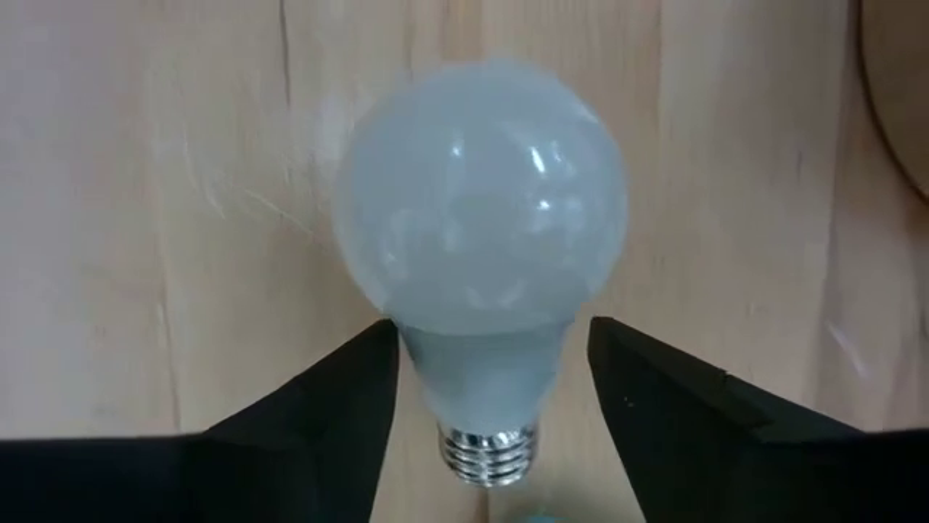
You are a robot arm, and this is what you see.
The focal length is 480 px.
jaw alignment to the white frosted lightbulb near (479, 231) = Left 0.7 centimetres; up 2.8 centimetres
